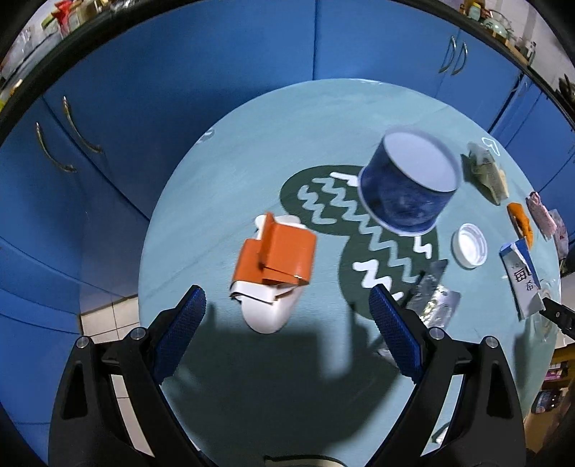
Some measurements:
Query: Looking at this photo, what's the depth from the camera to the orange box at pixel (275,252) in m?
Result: 0.130 m or so.
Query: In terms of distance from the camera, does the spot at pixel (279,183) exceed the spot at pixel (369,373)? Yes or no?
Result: Yes.
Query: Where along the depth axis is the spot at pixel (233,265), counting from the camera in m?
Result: The camera is 0.159 m from the spot at pixel (233,265).
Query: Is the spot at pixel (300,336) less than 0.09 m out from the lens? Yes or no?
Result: No.
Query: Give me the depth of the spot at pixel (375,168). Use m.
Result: Looks like 0.155 m.
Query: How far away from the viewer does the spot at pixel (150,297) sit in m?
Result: Depth: 0.148 m.
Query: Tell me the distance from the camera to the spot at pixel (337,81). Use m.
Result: About 0.281 m.
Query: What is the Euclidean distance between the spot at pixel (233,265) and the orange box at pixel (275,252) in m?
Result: Best guess: 0.045 m.
